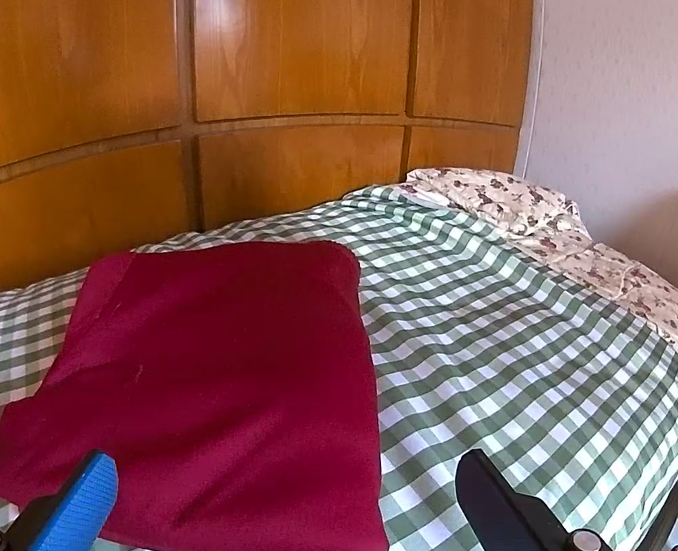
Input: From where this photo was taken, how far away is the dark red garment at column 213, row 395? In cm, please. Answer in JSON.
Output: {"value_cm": 20.6}
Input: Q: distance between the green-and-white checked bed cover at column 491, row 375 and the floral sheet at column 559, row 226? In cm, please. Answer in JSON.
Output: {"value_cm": 50.5}
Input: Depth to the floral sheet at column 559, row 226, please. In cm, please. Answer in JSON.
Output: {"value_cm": 71.3}
